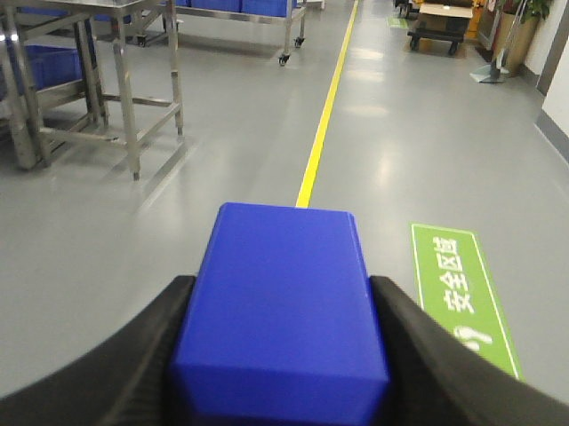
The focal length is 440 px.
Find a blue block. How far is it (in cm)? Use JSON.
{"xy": [279, 346], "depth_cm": 9.9}
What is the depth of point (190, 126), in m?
2.681
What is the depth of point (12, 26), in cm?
177.8
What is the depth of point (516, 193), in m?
2.254
